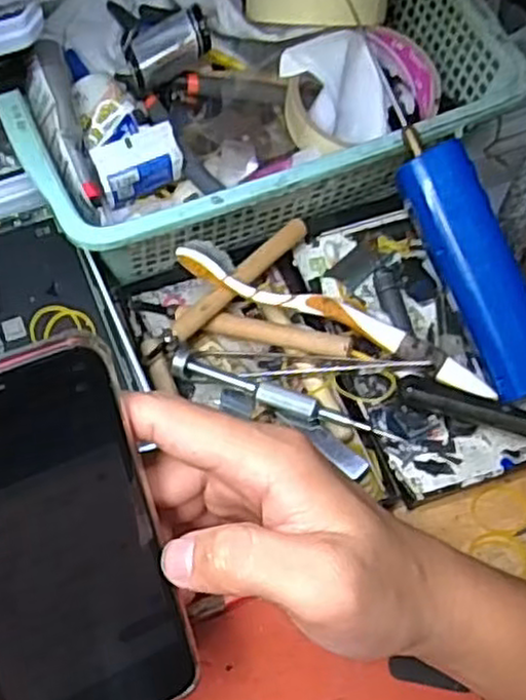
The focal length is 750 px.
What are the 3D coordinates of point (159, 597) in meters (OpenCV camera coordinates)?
(-0.038, 0.091, 0.264)

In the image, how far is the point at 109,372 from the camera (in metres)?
0.238

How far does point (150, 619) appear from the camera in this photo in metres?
0.264

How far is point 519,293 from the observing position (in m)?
0.387

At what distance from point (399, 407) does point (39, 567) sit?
8.45 inches

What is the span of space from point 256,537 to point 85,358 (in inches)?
3.07

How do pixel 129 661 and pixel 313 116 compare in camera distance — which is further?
pixel 313 116

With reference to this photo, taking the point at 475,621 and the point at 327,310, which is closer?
the point at 475,621

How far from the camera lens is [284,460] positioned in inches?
9.83

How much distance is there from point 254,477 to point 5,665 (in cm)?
10.7

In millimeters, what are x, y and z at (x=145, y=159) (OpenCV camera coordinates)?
(-65, -101, 420)

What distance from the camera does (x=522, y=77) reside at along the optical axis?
430 millimetres

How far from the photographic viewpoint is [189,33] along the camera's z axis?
44.5 cm

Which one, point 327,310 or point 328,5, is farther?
point 328,5

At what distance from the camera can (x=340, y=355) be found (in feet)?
1.303

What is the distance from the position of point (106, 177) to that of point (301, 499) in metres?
0.242

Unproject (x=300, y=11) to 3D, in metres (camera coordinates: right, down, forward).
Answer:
(0.020, -0.188, 0.457)

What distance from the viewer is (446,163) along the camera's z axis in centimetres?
39.0

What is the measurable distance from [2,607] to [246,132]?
0.323 metres

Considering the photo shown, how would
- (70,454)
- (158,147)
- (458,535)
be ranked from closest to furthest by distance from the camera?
(70,454), (458,535), (158,147)

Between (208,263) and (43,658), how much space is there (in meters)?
0.225

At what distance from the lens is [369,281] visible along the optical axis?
0.445 meters

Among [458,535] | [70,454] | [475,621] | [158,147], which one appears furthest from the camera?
[158,147]
